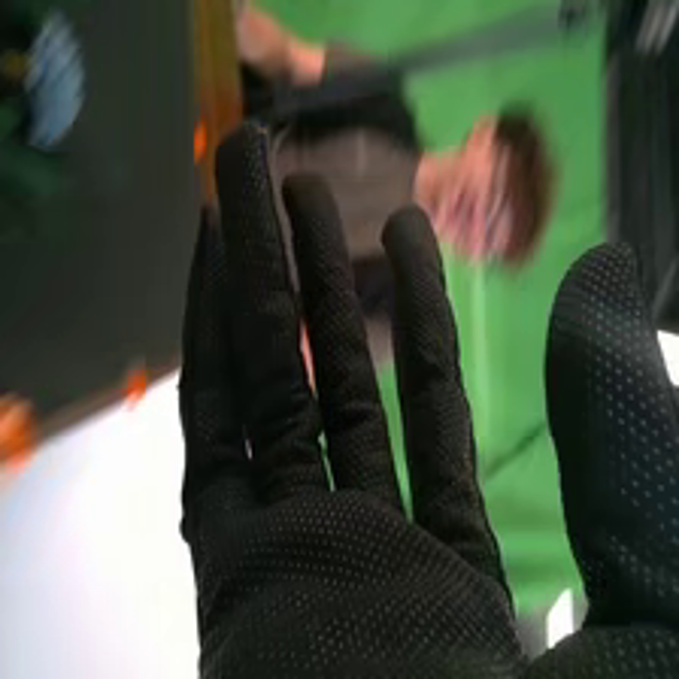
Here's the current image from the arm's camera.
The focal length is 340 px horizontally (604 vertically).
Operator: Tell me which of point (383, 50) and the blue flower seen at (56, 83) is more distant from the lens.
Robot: Point (383, 50).
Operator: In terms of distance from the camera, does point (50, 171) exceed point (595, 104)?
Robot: No.
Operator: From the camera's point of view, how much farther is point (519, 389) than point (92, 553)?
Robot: 1.100 m.
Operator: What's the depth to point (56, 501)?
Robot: 0.185 m.
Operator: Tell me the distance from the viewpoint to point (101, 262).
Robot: 0.223 m.
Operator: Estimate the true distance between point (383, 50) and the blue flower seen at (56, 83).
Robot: 1.130 m.
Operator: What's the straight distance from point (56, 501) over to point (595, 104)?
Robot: 1.573 m.
